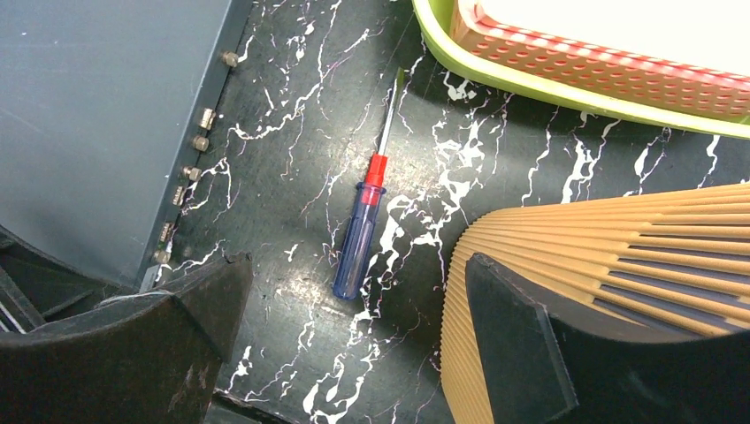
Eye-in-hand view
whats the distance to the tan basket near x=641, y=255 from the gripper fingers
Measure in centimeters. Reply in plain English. The distance separating the tan basket near x=641, y=255 from the fingertips is 9.9 centimeters.
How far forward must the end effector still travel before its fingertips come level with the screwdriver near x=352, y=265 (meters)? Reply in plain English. In the pointing direction, the distance still to close between the jaws and the screwdriver near x=352, y=265 is 0.085 meters.
